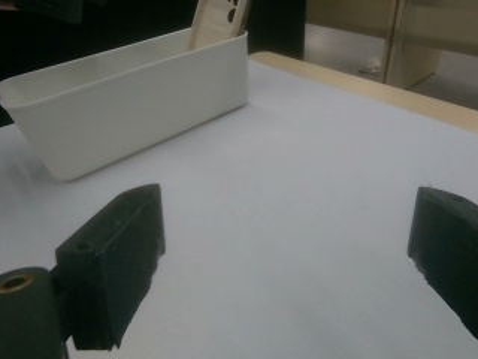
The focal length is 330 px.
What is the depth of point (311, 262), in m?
0.25
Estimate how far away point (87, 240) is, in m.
0.07
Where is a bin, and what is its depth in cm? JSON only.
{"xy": [127, 100], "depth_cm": 34.4}
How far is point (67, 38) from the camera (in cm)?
78.8
